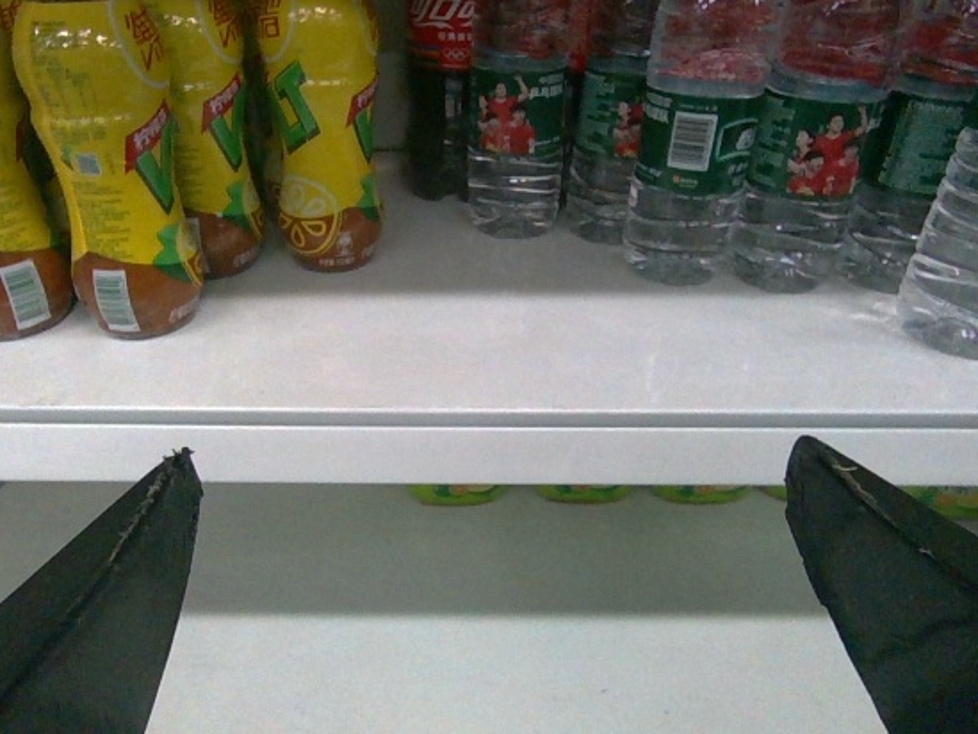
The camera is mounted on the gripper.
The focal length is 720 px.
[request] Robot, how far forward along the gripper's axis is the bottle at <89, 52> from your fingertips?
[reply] Approximately 0.249 m
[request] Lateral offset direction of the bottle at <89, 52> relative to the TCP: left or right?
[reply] Left
